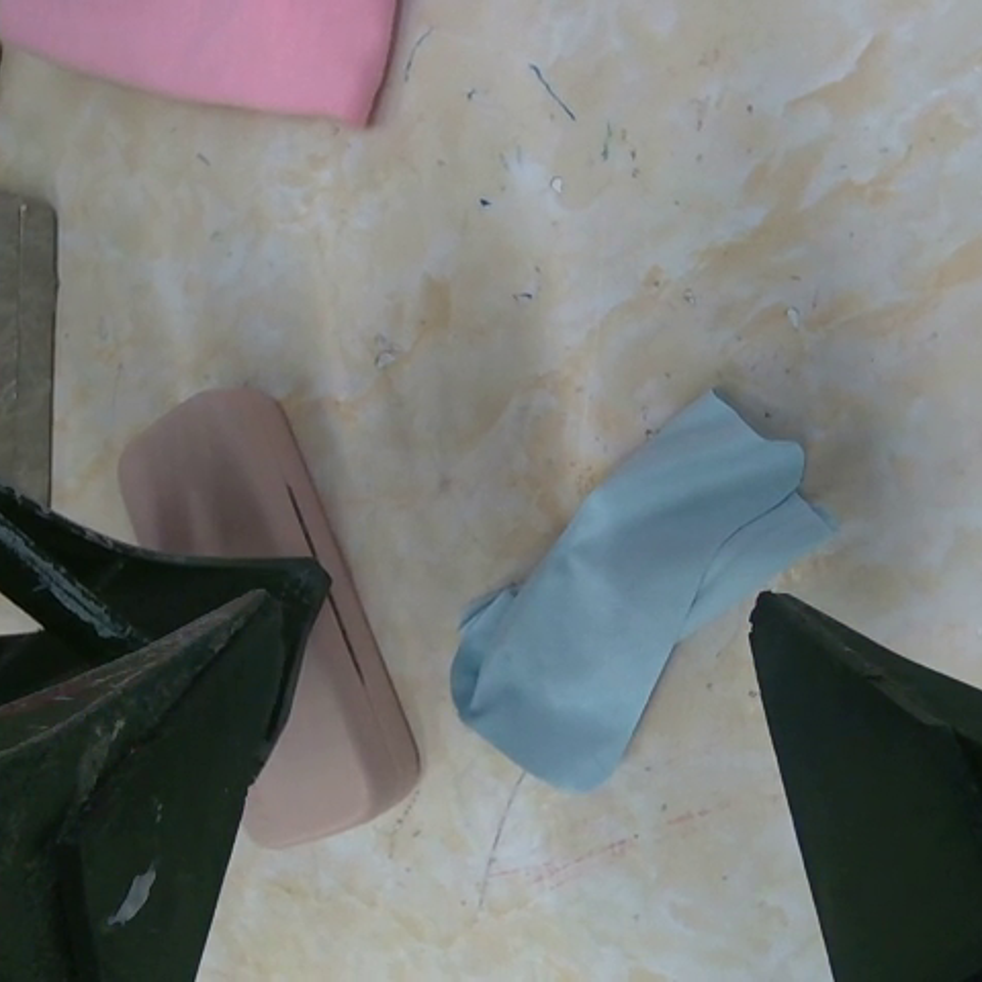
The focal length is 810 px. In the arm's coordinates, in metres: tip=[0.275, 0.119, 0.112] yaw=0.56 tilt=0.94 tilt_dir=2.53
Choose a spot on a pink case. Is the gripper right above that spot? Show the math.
Pink case: pixel (217, 481)
Where the gripper would land: (671, 559)
Error right in the image ≈ -0.161 m
Error up in the image ≈ 0.020 m
Image right, in the arm's axes = (cos(yaw), sin(yaw)) = (cos(0.56), sin(0.56)) = (0.847, 0.531)
Image up, in the arm's axes = (-sin(yaw), cos(yaw)) = (-0.531, 0.847)
Move = error right × image right + error up × image up = -0.161 × (0.847, 0.531) + 0.020 × (-0.531, 0.847) = (-0.147, -0.069) m
Target = tip + move = (0.275, 0.119) + (-0.147, -0.069) = (0.128, 0.050) m
Length of the move = √((-0.147)² + (-0.069)²) = 0.162 m
Lined up (within 0.02 m)? 0.162 ≥ 0.02, so no
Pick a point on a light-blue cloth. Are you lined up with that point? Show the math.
Light-blue cloth: pixel (702, 516)
Where the gripper would land: (671, 559)
Error right in the image ≈ 0.007 m
Error up in the image ≈ 0.012 m
Image right, in the arm's axes = (cos(yaw), sin(yaw)) = (cos(0.56), sin(0.56)) = (0.847, 0.531)
Image up, in the arm's axes = (-sin(yaw), cos(yaw)) = (-0.531, 0.847)
Move = error right × image right + error up × image up = 0.007 × (0.847, 0.531) + 0.012 × (-0.531, 0.847) = (0.000, 0.014) m
Target = tip + move = (0.275, 0.119) + (0.000, 0.014) = (0.275, 0.133) m
Length of the move = √(0.000² + 0.014²) = 0.014 m
Lined up (within 0.02 m)? 0.014 < 0.02, so yes
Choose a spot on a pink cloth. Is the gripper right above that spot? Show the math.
Pink cloth: pixel (281, 56)
Where the gripper would land: (671, 559)
Error right in the image ≈ -0.134 m
Error up in the image ≈ 0.163 m
Image right, in the arm's axes = (cos(yaw), sin(yaw)) = (cos(0.56), sin(0.56)) = (0.847, 0.531)
Image up, in the arm's axes = (-sin(yaw), cos(yaw)) = (-0.531, 0.847)
Move = error right × image right + error up × image up = -0.134 × (0.847, 0.531) + 0.163 × (-0.531, 0.847) = (-0.200, 0.067) m
Target = tip + move = (0.275, 0.119) + (-0.200, 0.067) = (0.075, 0.186) m
Length of the move = √((-0.200)² + 0.067²) = 0.211 m
Lined up (within 0.02 m)? 0.211 ≥ 0.02, so no
